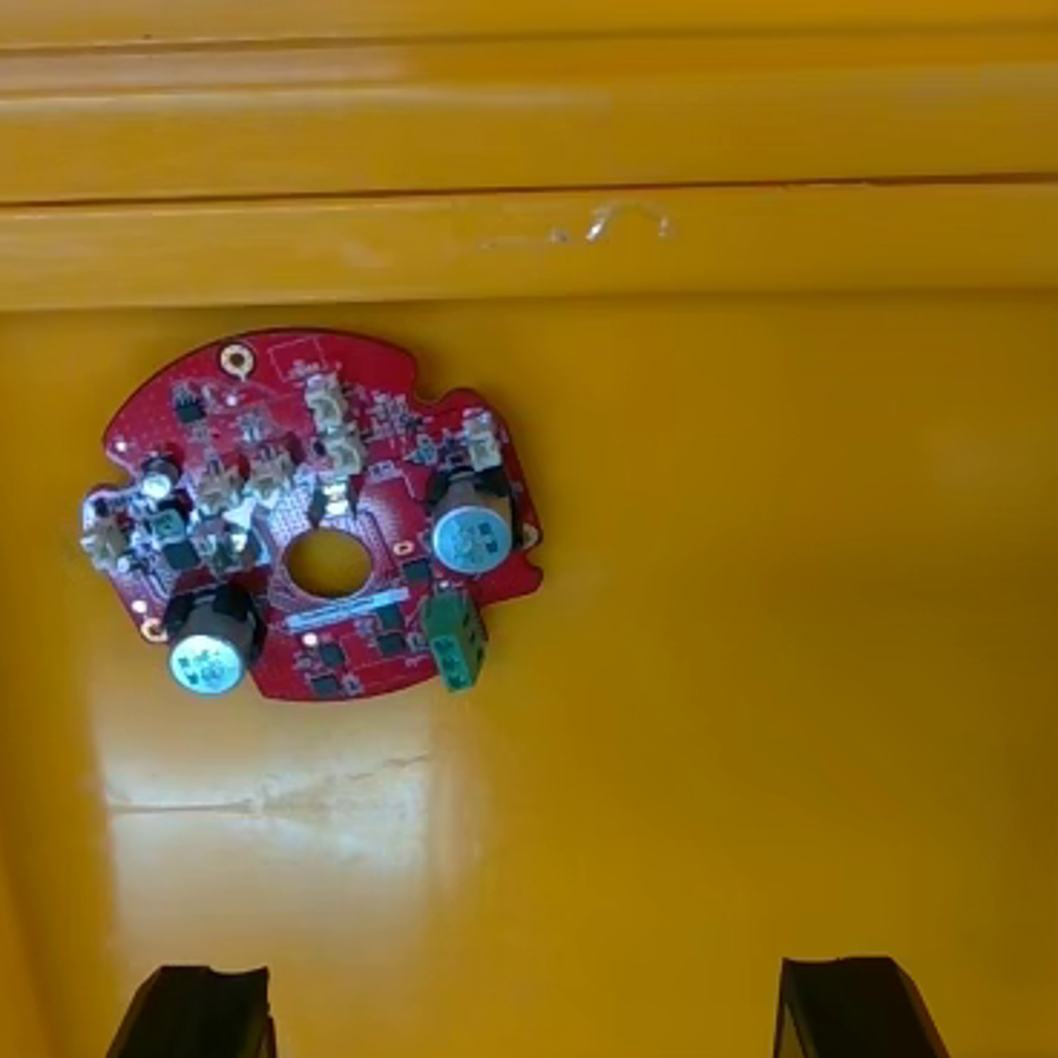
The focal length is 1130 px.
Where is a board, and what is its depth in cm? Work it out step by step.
Location: (309, 527)
Edges: (81, 516), (536, 516)
Size in pixels = 536 - 81 = 455 px
True size ~ 9.6 cm
Depth = focal length * true size / size in pixels = 1130 * 9.6 / 455 = 23.8 cm
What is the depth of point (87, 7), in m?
0.21
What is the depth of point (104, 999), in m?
0.30
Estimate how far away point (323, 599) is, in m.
0.25
